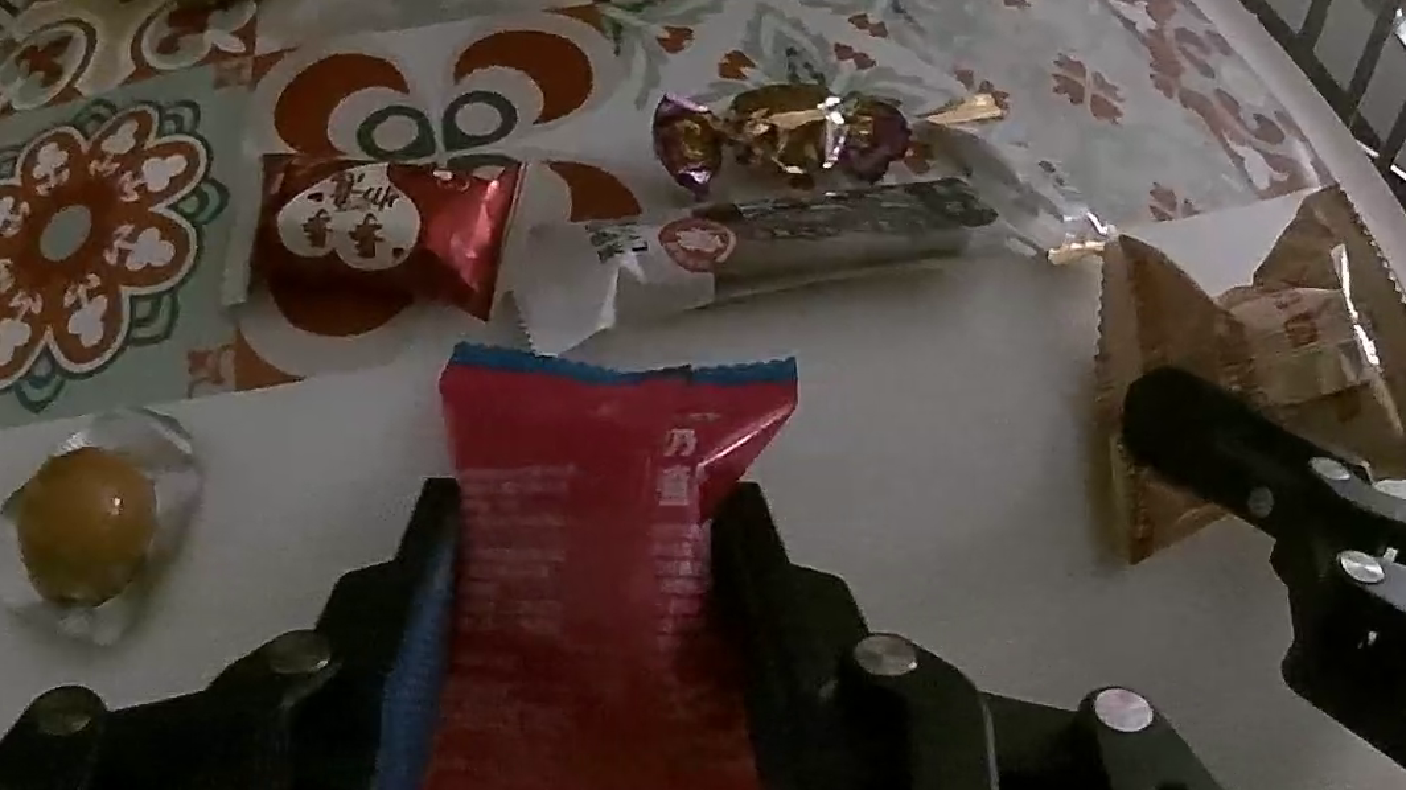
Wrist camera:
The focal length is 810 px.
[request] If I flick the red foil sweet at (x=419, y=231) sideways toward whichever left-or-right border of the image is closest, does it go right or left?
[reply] Left
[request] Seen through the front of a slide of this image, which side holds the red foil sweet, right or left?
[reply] Left
